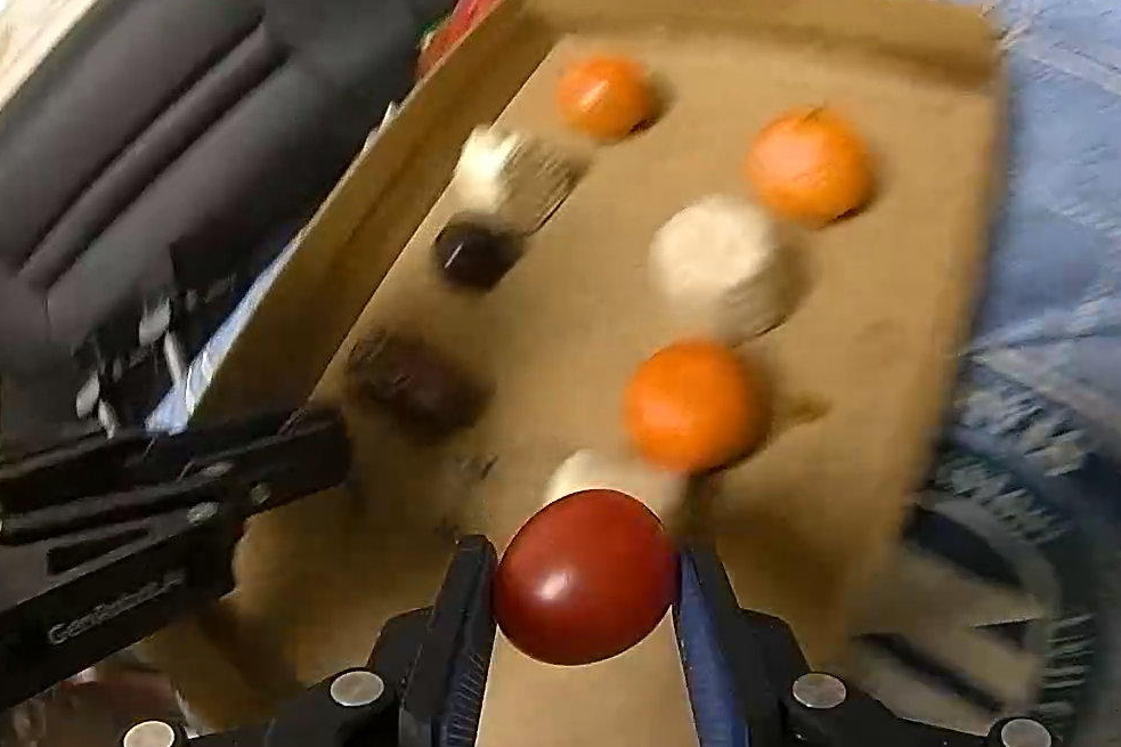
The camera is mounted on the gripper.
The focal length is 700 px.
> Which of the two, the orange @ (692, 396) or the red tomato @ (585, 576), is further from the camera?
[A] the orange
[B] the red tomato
[A] the orange
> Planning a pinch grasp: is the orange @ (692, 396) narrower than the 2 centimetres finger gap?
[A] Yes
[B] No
[B] No
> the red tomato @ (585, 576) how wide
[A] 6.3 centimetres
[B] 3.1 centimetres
[B] 3.1 centimetres
